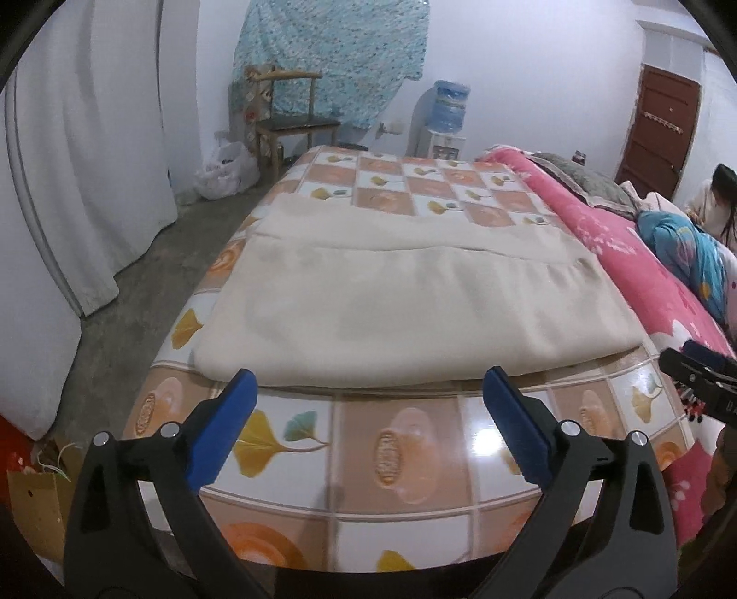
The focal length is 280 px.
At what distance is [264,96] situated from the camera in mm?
1452

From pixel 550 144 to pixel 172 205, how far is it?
110.18 inches

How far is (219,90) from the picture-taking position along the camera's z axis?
4.291 ft

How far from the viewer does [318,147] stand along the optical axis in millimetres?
660

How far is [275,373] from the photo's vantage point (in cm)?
19.5

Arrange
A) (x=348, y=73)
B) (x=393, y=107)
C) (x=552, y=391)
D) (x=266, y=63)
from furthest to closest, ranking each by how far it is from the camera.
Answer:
1. (x=393, y=107)
2. (x=348, y=73)
3. (x=266, y=63)
4. (x=552, y=391)

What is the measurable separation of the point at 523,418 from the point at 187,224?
1.57m

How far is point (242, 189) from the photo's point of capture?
149.8 centimetres

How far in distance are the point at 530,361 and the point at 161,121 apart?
196.4 centimetres

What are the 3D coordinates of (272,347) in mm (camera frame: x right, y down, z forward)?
(-74, 40, 204)

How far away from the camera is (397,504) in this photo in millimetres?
151

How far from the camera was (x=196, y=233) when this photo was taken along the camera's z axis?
45.87 inches

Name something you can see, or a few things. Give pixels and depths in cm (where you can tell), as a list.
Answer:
- door (659, 125)
- chair (295, 125): 128.7 cm
- bed sheet (415, 443): 18.5 cm
- blue cloth (687, 249)
- large cream blanket (406, 295): 24.3 cm
- person (714, 203)

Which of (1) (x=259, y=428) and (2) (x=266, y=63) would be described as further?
(2) (x=266, y=63)

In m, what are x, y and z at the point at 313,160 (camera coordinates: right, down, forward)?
(-0.124, -0.296, 0.572)

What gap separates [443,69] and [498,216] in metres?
1.80

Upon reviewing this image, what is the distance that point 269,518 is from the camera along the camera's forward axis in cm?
13.3

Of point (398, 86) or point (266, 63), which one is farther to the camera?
point (398, 86)
